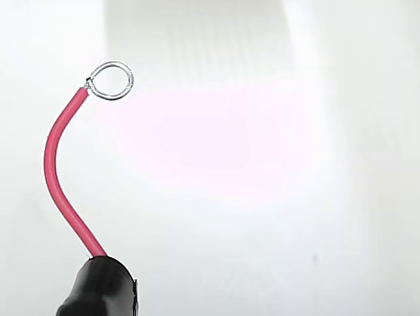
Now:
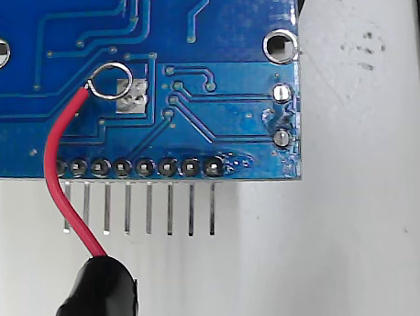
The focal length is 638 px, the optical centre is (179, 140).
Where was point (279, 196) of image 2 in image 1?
[309, 14]
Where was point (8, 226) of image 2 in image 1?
[113, 45]
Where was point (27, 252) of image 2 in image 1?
[130, 60]
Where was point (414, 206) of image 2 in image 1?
[401, 19]
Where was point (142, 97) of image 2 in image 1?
out of view
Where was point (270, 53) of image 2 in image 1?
out of view
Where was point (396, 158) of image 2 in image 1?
out of view
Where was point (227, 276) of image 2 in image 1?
[286, 62]
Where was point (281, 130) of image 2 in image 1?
out of view
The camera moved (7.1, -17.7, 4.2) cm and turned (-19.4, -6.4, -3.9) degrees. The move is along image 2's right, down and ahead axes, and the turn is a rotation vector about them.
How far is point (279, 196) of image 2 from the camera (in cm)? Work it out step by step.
Match in image 1: (309, 14)
Lens distortion: too large to triangulate
Depth ~ 22.2 cm
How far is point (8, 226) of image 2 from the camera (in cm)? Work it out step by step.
Match in image 1: (113, 45)
Lens distortion: too large to triangulate
Depth ~ 22.9 cm
